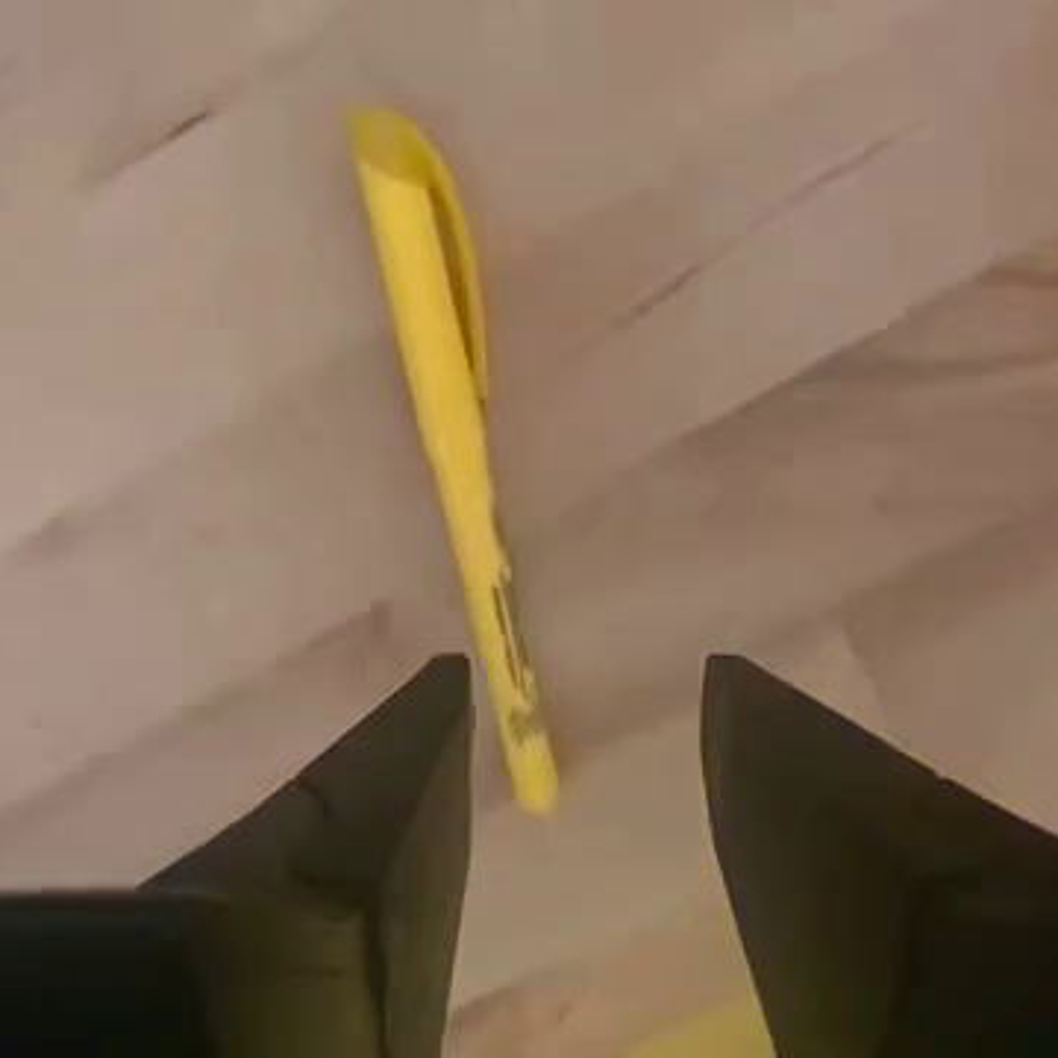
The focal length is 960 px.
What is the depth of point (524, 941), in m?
0.213
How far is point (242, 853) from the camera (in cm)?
6.2
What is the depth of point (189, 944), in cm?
3.5
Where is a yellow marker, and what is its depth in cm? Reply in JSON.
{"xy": [424, 245], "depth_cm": 16.7}
